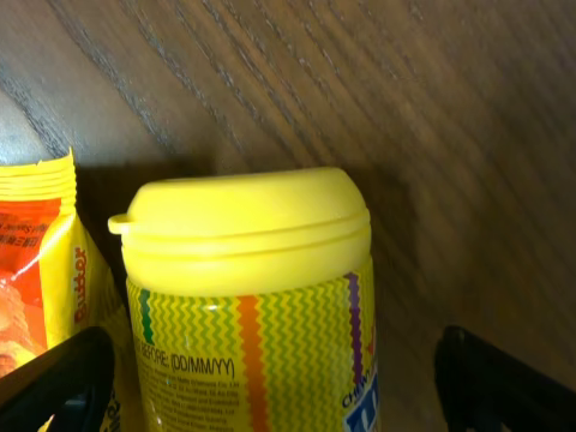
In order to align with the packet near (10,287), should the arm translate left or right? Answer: My answer: left.
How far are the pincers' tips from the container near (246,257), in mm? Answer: 39 millimeters from the fingertips.
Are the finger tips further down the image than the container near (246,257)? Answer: Yes.
